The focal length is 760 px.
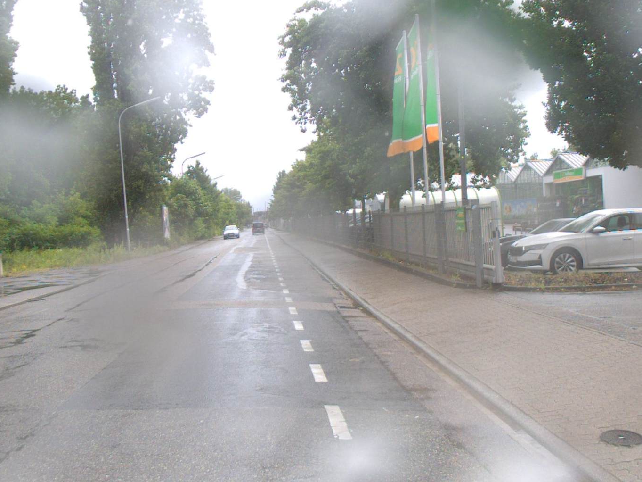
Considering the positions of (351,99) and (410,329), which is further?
(351,99)

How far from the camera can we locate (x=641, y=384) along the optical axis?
268 inches

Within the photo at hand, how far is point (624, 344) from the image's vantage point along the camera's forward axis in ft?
27.7

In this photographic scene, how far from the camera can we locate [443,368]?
8754 mm

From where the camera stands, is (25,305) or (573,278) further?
(25,305)

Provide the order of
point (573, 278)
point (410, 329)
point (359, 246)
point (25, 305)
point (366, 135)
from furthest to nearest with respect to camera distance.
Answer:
point (359, 246) > point (366, 135) > point (25, 305) > point (573, 278) > point (410, 329)

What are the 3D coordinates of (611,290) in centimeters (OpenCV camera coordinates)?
(540, 87, 1438)

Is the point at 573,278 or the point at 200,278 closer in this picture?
the point at 573,278

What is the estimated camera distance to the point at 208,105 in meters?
65.1

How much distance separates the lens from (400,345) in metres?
10.4

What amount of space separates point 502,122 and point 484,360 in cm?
2027

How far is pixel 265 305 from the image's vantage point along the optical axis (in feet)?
48.4

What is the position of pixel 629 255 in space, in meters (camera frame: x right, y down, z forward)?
(6.90, 0.31, 17.31)

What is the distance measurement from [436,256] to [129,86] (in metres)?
45.7

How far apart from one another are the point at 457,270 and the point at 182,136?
48105 mm

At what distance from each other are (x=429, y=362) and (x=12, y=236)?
77387mm

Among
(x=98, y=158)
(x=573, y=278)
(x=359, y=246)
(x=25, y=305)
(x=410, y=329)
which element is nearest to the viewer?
(x=410, y=329)

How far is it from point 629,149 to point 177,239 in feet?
182

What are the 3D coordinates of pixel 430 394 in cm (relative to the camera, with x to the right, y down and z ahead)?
(103, 137, 720)

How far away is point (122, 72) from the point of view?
2329 inches

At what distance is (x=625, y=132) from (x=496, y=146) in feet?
40.2

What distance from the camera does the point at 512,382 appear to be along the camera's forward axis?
7.55 meters

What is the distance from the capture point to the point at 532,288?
14619 mm
